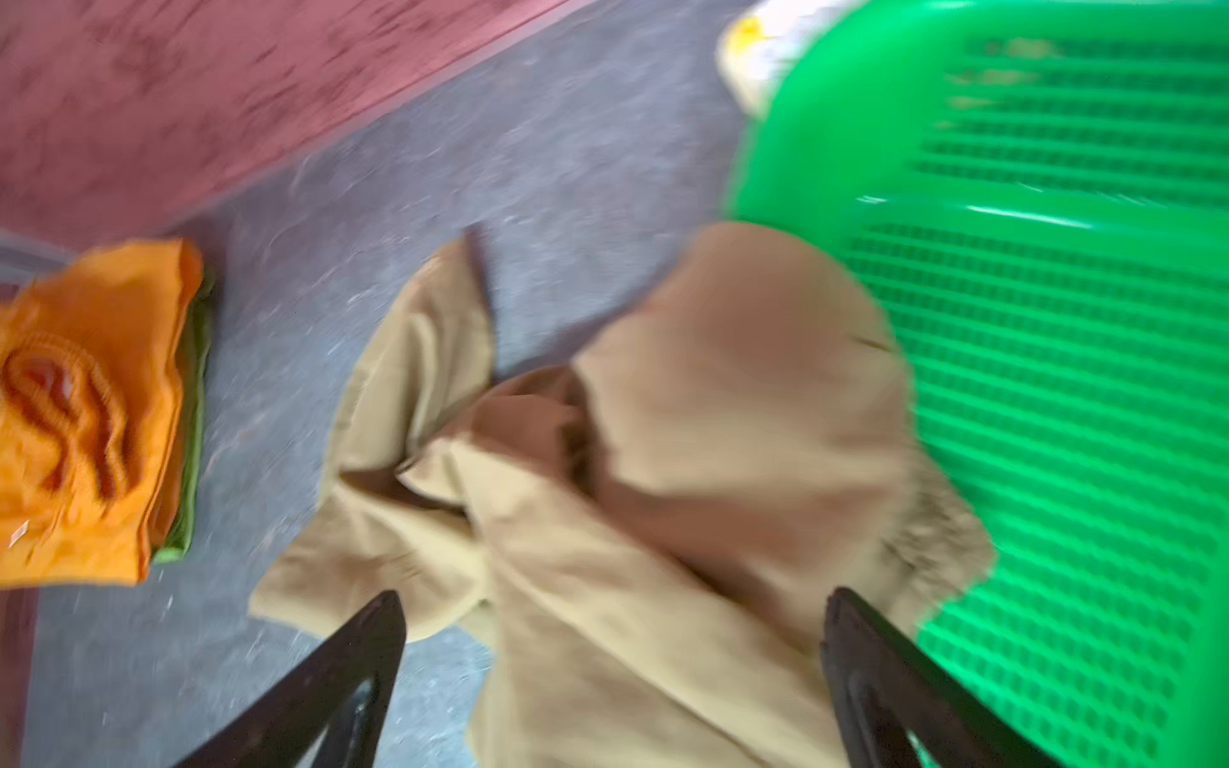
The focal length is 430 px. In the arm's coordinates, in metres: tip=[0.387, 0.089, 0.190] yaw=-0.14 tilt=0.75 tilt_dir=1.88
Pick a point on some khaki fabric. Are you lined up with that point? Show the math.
Khaki fabric: at (634, 510)
Spot straight below the gripper: (658, 571)
Gap right in the image ≈ -0.012 m
Gap up in the image ≈ 0.016 m
Image right, in the arm's axes = (cos(yaw), sin(yaw)) = (cos(-0.14), sin(-0.14)) = (0.990, -0.140)
Image up, in the arm's axes = (-sin(yaw), cos(yaw)) = (0.140, 0.990)
Move = gap right * image right + gap up * image up = -0.012 * (0.990, -0.140) + 0.016 * (0.140, 0.990) = (-0.010, 0.018) m
New position = tip + move = (0.387, 0.089) + (-0.010, 0.018) = (0.377, 0.107) m
Length of the move = sqrt((-0.010)^2 + 0.018^2) = 0.021 m
Lined up (within 0.02 m)? 0.021 >= 0.02, so no
